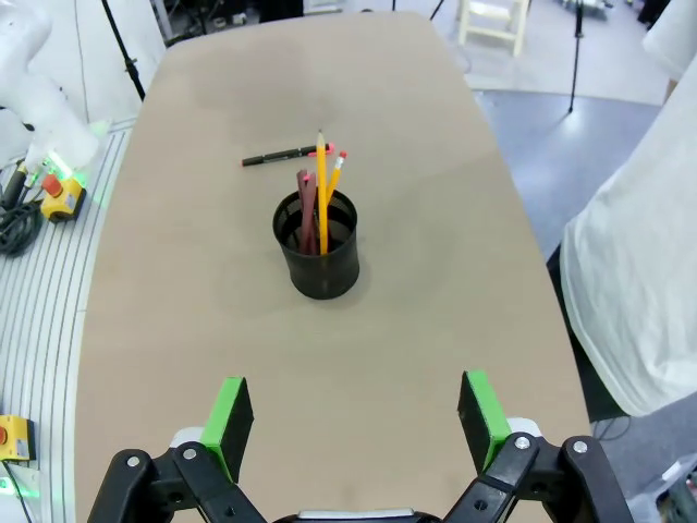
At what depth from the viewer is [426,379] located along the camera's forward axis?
0.40 metres

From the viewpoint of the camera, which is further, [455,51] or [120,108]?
[455,51]

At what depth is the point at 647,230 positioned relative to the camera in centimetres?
36.9

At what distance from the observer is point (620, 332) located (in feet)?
1.43

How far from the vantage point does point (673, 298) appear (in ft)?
1.11

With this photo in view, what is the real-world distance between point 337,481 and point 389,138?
45.7 centimetres

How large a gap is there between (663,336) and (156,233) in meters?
0.67

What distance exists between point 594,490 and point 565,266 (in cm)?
56.2

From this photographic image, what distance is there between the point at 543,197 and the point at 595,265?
4.486 ft

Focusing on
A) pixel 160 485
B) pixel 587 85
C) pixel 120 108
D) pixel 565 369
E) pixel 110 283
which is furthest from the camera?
pixel 587 85

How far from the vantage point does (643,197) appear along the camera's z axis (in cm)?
37.6

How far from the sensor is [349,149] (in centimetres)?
55.2

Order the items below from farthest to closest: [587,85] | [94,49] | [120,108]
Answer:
[587,85] → [120,108] → [94,49]

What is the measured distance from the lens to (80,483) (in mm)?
342

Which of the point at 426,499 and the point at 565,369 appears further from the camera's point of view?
the point at 565,369

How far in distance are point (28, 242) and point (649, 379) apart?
3.819ft

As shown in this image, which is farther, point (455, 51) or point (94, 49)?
point (455, 51)

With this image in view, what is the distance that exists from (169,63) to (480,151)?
0.66 m

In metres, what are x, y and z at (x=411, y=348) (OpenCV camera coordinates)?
(0.067, 0.082, 0.414)

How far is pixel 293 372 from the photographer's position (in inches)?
16.03

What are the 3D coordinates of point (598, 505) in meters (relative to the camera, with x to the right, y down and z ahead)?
(0.062, 0.058, 0.071)

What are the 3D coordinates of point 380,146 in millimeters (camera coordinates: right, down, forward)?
(46, -181, 553)

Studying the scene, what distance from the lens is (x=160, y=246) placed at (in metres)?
0.49
